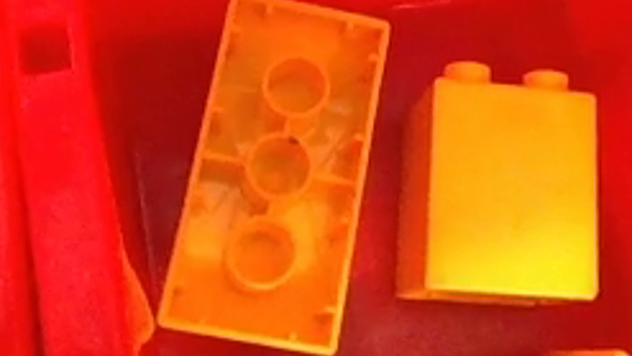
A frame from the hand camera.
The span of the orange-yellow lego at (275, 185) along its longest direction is 6.3 centimeters.
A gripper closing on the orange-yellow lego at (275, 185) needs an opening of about 3.1 centimeters.
